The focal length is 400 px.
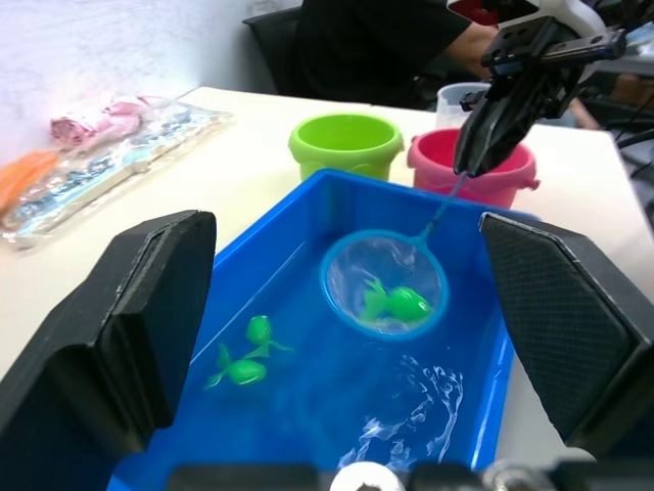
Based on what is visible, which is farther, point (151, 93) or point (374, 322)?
point (151, 93)

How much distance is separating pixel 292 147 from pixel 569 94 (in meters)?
0.218

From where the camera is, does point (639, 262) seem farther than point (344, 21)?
No

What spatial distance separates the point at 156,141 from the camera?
0.580 m

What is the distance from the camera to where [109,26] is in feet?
2.215

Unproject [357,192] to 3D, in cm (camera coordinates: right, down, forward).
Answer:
(2.7, -4.2, 32.1)

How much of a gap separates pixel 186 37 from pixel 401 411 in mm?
843

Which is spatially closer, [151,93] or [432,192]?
[432,192]

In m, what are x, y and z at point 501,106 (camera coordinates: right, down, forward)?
(0.110, -0.085, 0.243)

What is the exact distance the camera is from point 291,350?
0.923 ft

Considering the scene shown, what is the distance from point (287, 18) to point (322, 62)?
0.138 m

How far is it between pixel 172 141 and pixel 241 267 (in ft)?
1.239

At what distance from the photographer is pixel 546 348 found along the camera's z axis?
0.240ft

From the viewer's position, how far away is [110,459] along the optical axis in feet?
0.205

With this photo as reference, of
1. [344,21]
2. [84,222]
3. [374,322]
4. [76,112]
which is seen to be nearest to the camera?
[374,322]

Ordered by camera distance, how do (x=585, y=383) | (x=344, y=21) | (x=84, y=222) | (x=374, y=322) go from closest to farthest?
(x=585, y=383)
(x=374, y=322)
(x=84, y=222)
(x=344, y=21)

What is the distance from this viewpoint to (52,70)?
0.603 meters

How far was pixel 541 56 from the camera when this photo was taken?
0.736 feet

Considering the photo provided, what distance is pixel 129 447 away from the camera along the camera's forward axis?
6.5cm

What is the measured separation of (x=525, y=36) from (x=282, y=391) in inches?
10.46

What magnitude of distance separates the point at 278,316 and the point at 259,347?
3.1cm

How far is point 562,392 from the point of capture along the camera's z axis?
6.9 cm

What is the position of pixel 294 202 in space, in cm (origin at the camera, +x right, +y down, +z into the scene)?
(-2.4, -3.5, 32.6)
